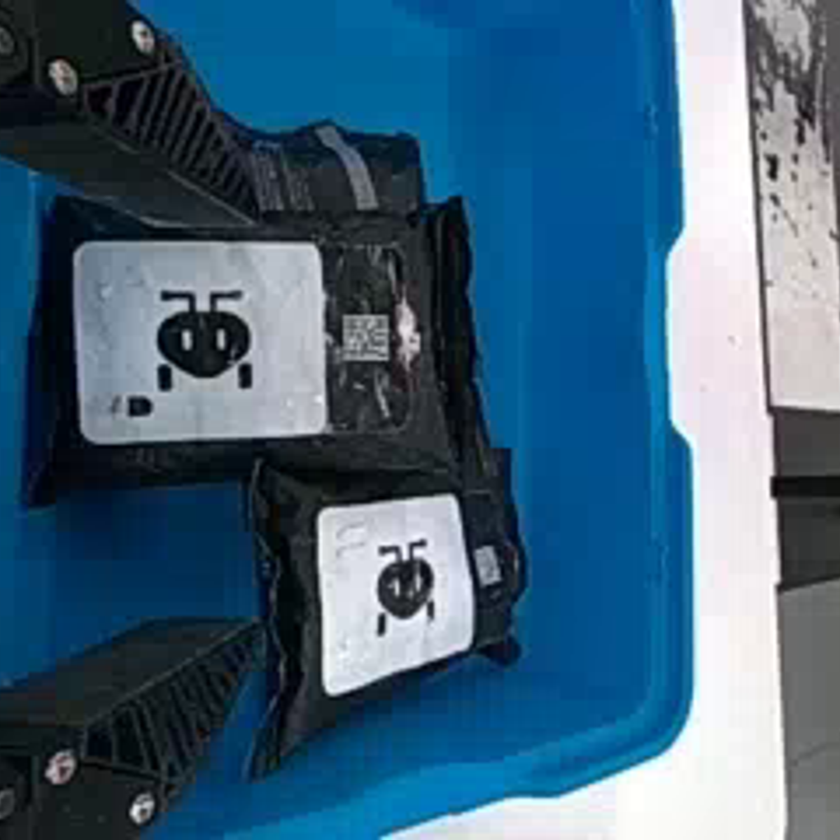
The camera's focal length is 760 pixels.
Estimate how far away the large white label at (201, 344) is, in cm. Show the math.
Actual size ~ 5.1 cm
Edges: (201, 243), (201, 439)
Apparent size = 439 - 243 = 196 px
Depth = focal length * actual size / apparent size = 760 * 5.1 / 196 = 19.8 cm
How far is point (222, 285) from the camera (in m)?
0.198
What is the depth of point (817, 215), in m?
2.093
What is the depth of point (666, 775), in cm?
39.4
